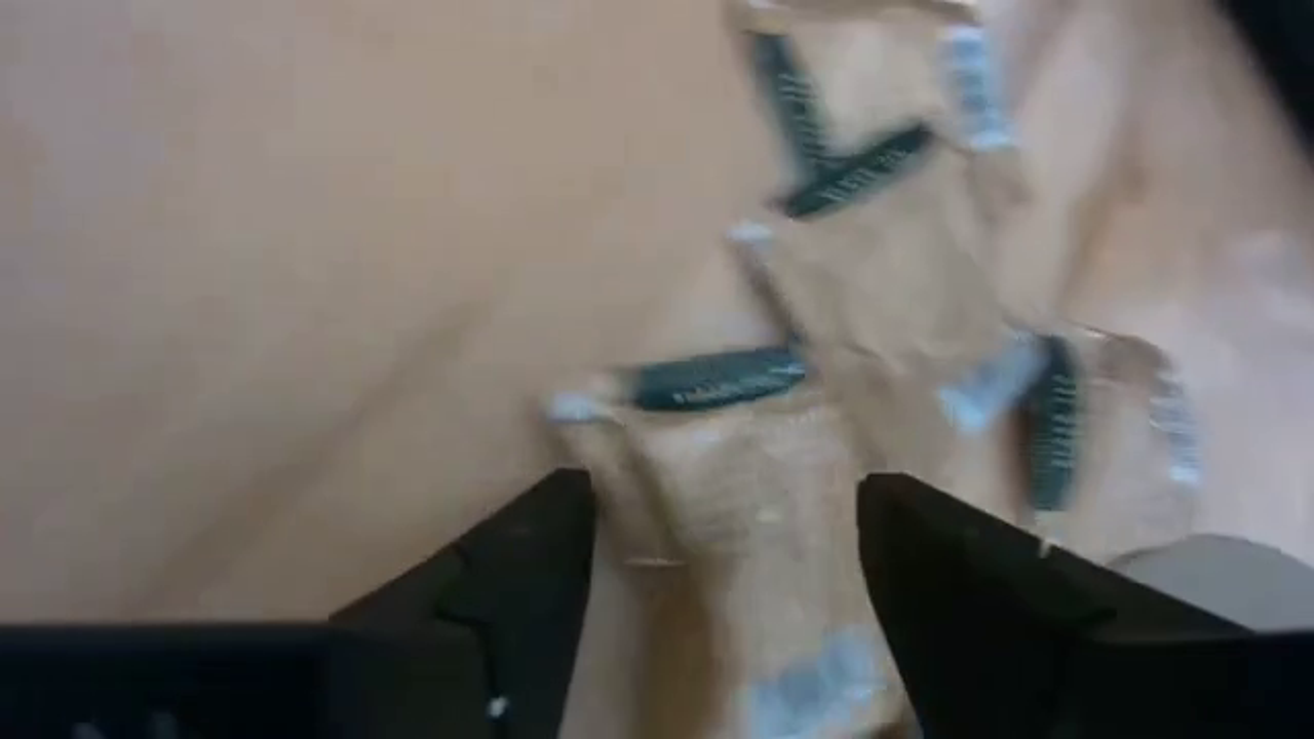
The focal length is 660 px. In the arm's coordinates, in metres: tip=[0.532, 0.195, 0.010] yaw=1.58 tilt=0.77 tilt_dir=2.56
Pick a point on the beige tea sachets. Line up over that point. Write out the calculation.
Beige tea sachets: at (760, 483)
Going straight down, the gripper lands at: (724, 484)
Gap right in the picture ≈ 0.004 m
Gap up in the picture ≈ 0.000 m
Picture right, in the arm's axes = (cos(yaw), sin(yaw)) = (cos(1.58), sin(1.58)) = (-0.009, 1.000)
Picture up, in the arm's axes = (-sin(yaw), cos(yaw)) = (-1.000, -0.009)
Move = gap right * picture right + gap up * picture up = 0.004 * (-0.009, 1.000) + 0.000 * (-1.000, -0.009) = (0.000, 0.004) m
Target = tip + move = (0.532, 0.195) + (0.000, 0.004) = (0.532, 0.199) m
Length of the move = sqrt(0.000^2 + 0.004^2) = 0.004 m
Lined up to begin with (within 0.02 m)? 0.004 < 0.02, so yes
